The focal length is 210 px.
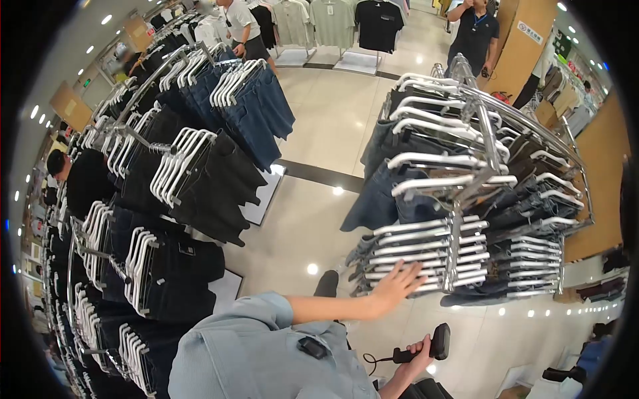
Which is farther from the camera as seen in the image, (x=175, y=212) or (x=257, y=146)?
(x=257, y=146)

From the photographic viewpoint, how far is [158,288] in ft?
2.032

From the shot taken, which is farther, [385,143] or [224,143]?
[224,143]

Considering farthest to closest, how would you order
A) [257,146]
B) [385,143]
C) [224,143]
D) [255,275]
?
[255,275] > [257,146] > [224,143] > [385,143]

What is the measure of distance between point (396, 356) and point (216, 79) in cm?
137.5

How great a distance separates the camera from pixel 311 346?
0.965 feet

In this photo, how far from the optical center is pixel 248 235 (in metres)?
1.693

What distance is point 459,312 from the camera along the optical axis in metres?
1.250

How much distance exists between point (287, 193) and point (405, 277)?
156.5 centimetres

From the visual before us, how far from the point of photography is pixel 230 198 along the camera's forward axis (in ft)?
3.186

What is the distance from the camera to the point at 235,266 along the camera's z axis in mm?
1592

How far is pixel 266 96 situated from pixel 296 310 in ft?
3.630

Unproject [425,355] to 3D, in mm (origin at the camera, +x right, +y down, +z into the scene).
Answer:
(233, 343, 341)

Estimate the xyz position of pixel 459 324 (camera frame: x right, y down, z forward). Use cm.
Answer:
(107.6, 93.0, 117.8)

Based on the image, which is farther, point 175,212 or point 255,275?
point 255,275

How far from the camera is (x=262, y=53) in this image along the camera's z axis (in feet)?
6.107

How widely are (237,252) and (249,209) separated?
1.247ft

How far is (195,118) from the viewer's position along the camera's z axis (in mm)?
867

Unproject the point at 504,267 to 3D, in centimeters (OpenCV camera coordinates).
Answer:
(64.1, 21.2, 49.8)

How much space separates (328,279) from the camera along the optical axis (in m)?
1.307

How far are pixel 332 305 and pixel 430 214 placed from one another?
1.283 ft

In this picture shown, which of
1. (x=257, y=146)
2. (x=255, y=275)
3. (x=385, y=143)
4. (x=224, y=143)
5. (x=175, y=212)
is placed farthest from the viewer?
(x=255, y=275)

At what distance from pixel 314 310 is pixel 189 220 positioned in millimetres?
693
